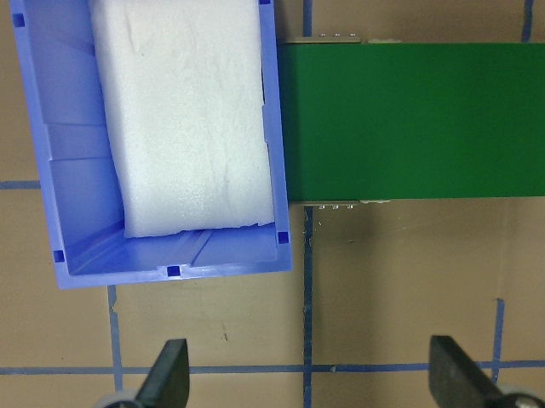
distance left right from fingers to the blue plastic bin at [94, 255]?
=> It's 0.184 meters left.
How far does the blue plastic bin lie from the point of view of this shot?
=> About 0.371 meters.
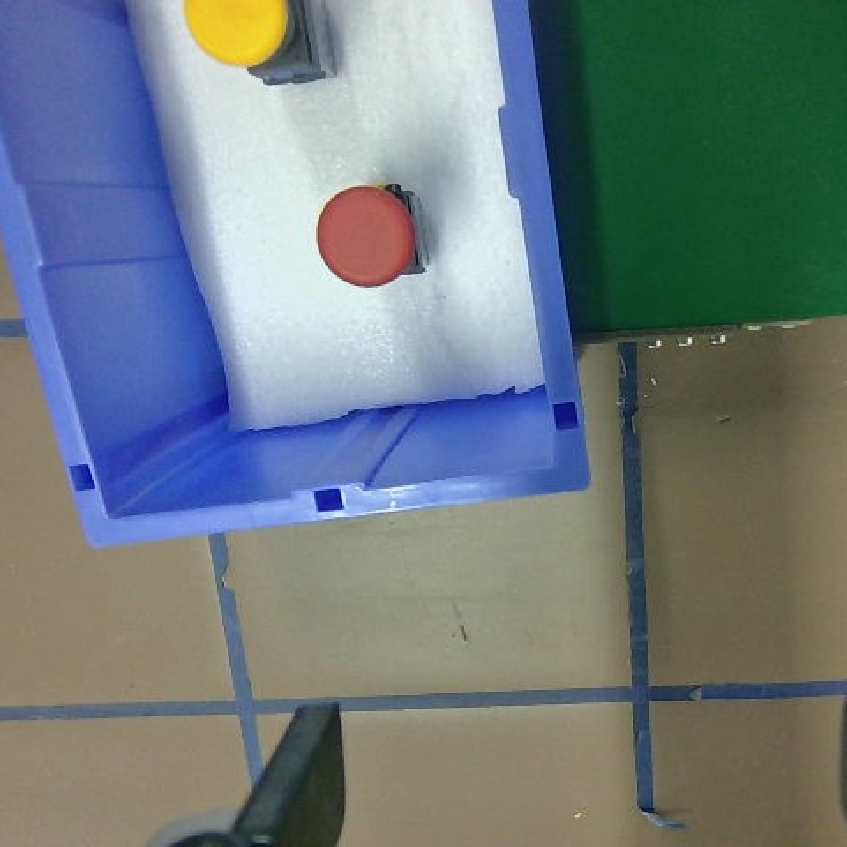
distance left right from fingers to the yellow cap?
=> It's 0.118 meters left.
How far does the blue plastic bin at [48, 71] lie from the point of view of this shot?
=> About 0.316 meters.
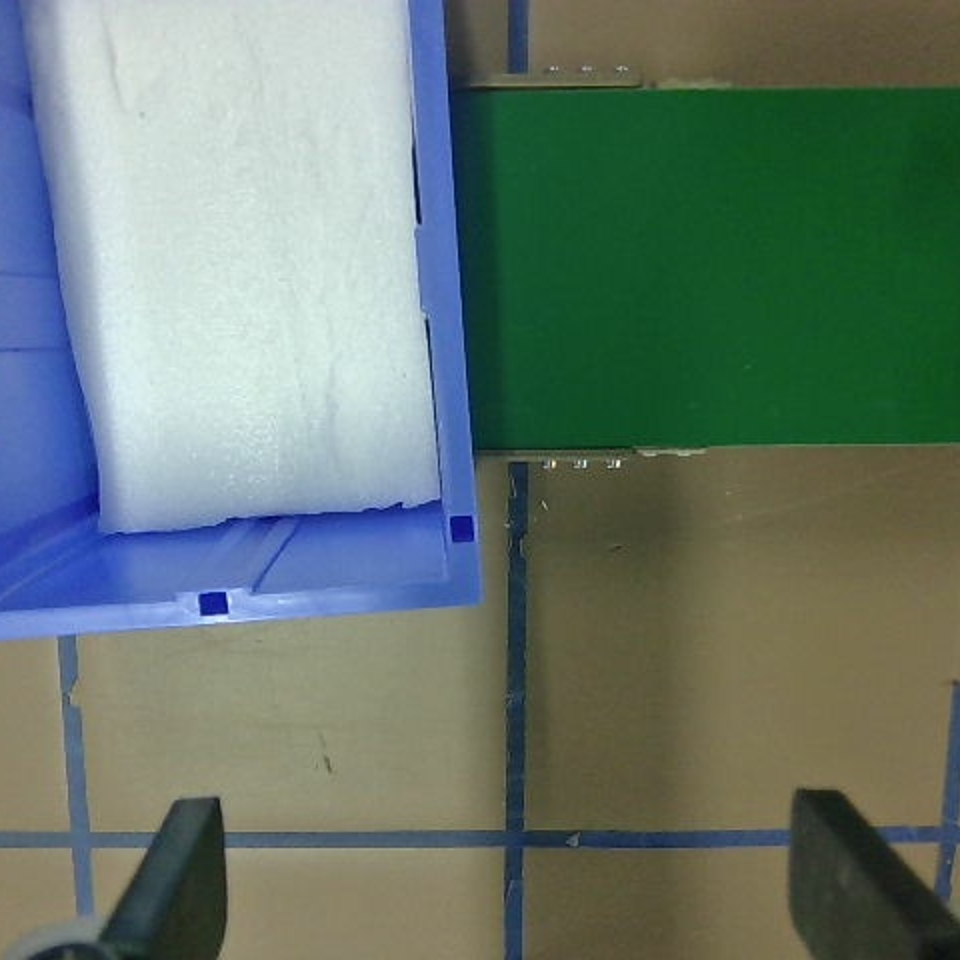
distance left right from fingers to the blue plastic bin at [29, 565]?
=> It's 0.179 meters left.
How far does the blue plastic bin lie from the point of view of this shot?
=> About 0.384 meters.
